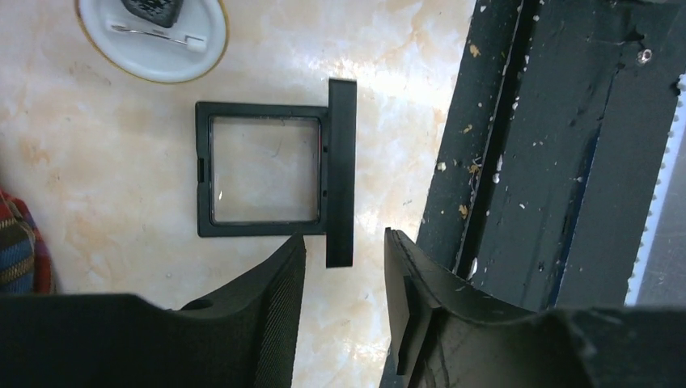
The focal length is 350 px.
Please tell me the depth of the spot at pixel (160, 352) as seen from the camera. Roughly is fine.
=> 4 centimeters
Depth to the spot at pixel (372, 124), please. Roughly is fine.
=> 20 centimeters
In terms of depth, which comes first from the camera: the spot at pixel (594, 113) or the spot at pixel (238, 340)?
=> The spot at pixel (238, 340)
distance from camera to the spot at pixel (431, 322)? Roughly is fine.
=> 7 centimeters
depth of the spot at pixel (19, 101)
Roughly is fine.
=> 17 centimeters
